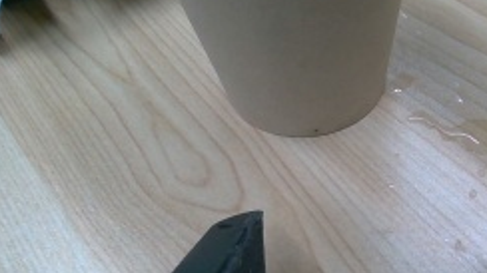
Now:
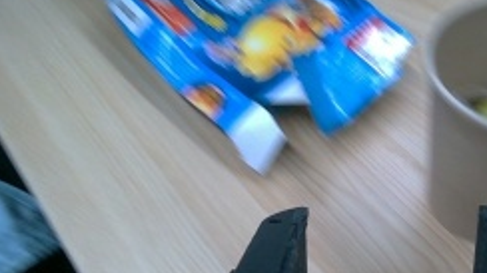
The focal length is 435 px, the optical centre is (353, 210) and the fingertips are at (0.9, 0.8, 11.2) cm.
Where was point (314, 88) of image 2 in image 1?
out of view
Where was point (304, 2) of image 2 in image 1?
out of view
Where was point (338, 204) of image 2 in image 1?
[94, 84]
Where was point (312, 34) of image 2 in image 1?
out of view
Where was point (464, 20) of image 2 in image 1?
out of view
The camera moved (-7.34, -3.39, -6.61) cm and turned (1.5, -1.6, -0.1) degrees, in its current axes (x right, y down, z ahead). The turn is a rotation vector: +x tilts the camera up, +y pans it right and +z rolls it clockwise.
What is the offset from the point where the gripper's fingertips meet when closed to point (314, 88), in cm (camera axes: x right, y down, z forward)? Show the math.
In image 1: out of view, so can't triangulate
Estimated depth ~ 22.0 cm
Right of the camera = (x - centre x) * depth / focal length = (314 - 353) * 22.0 / 435 = -2.0 cm
Down from the camera = (y - centre y) * depth / focal length = (88 - 210) * 22.0 / 435 = -6.2 cm
Offset = (right, down, depth) - fingertips = (-2.0, -6.2, 22.0) - (0.9, 0.8, 11.2) = (-2.9, -7.0, 10.8) cm
Between the fingers? no
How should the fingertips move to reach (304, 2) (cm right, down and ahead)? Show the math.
In image 1: out of view, so can't triangulate
Estimated depth ~ 24.9 cm
Right of the camera = (x - centre x) * depth / focal length = (304 - 353) * 24.9 / 435 = -2.8 cm
Down from the camera = (y - centre y) * depth / focal length = (2 - 210) * 24.9 / 435 = -11.9 cm
Offset = (right, down, depth) - fingertips = (-2.8, -11.9, 24.9) - (0.9, 0.8, 11.2) = (-3.7, -12.7, 13.7) cm
Between the fingers? no
